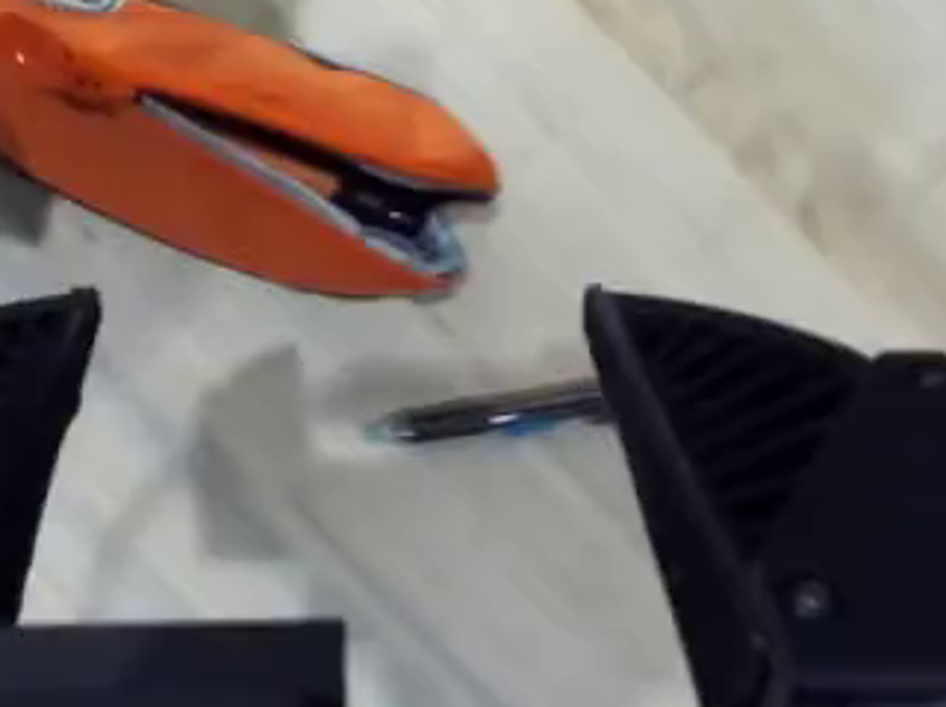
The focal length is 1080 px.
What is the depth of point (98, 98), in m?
0.356
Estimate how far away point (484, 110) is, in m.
0.447
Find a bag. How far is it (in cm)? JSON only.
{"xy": [160, 104], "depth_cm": 35.0}
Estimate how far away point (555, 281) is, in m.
0.441
